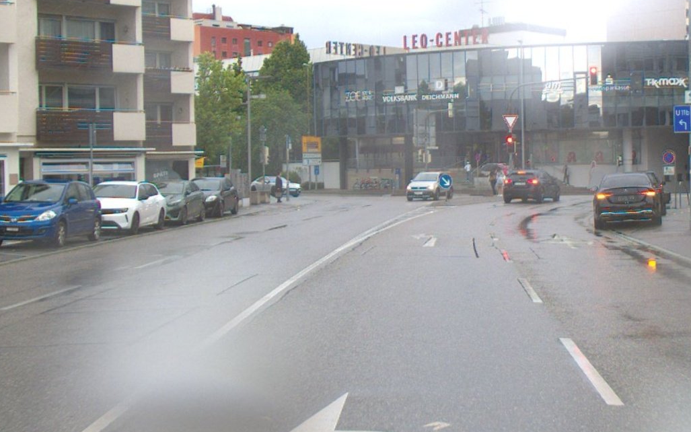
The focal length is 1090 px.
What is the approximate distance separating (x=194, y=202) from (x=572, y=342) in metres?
29.3

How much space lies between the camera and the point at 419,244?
23.1 meters

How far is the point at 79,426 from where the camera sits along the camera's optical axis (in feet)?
22.1

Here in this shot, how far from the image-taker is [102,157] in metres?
47.1

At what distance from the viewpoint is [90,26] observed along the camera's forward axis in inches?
1916

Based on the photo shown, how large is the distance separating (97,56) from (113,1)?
2.78 meters

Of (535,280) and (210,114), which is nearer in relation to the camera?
(535,280)

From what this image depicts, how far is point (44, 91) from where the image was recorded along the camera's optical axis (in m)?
47.1

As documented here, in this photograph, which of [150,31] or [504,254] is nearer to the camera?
[504,254]

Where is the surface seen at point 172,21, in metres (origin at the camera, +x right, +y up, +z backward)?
(-9.42, 10.16, -60.11)

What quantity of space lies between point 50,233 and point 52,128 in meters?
20.6

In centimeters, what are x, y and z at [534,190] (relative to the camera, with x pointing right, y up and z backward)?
(841, 108, -4792)

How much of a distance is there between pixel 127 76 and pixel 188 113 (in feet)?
42.5

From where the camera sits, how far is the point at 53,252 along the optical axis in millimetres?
24707

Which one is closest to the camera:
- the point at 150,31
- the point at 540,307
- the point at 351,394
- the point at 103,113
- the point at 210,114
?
the point at 351,394

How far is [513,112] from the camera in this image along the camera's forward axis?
5815cm

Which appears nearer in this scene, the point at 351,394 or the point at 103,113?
the point at 351,394

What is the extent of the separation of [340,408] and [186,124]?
5474 cm

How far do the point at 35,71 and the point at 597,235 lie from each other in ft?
88.7

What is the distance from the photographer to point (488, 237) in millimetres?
25405

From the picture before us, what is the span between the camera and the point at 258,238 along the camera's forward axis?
27271mm

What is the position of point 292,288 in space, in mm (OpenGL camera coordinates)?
(-681, -887, -14166)

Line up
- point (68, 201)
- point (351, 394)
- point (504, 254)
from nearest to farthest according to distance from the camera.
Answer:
point (351, 394), point (504, 254), point (68, 201)
